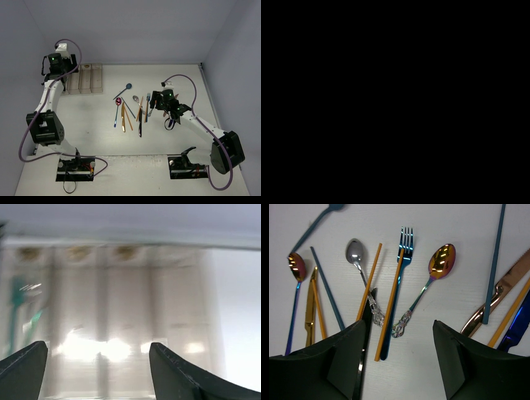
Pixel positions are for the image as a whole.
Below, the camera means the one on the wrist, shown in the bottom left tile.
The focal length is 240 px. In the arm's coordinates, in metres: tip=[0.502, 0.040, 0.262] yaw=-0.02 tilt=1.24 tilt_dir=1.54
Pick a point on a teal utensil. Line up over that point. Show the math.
Teal utensil: at (17, 306)
Going straight down, the gripper lands at: (98, 384)
Offset right in the image ~ -0.142 m
Offset up in the image ~ 0.129 m
Image right, in the arm's axes = (cos(yaw), sin(yaw)) = (cos(-0.02), sin(-0.02)) = (1.000, -0.020)
Image up, in the arm's axes = (-sin(yaw), cos(yaw)) = (0.020, 1.000)
Move = offset right * image right + offset up * image up = -0.142 * (1.000, -0.020) + 0.129 * (0.020, 1.000) = (-0.139, 0.132) m
New position = tip + move = (0.502, 0.040) + (-0.139, 0.132) = (0.363, 0.172) m
Distance to move = sqrt((-0.139)**2 + 0.132**2) = 0.192 m
Lined up before moving (within 0.02 m)? 0.192 >= 0.02, so no
